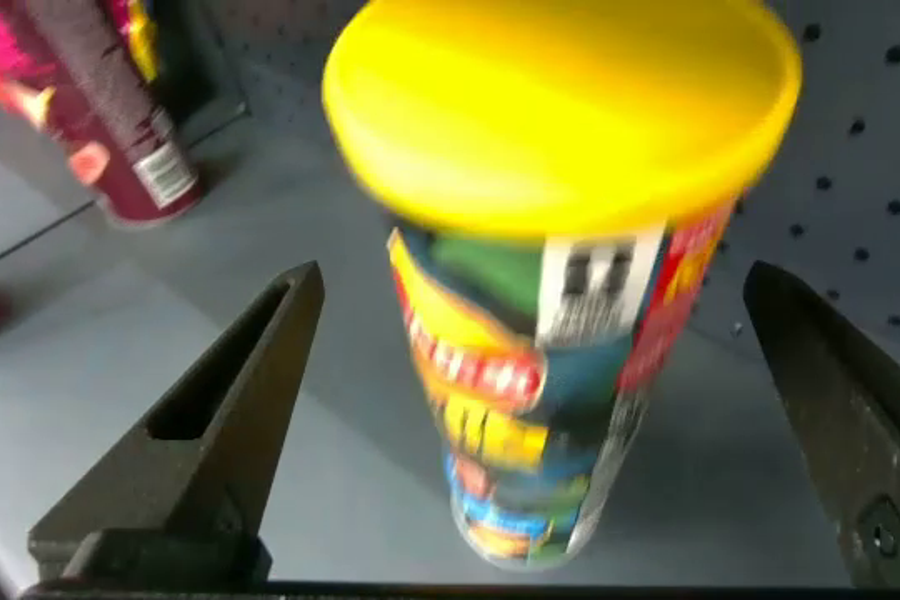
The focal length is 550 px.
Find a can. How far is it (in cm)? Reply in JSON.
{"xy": [54, 69], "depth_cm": 26.6}
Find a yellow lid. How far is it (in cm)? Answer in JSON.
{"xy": [540, 117], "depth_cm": 6.6}
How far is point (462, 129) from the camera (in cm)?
6.6
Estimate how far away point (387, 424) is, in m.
0.262
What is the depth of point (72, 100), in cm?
27.8
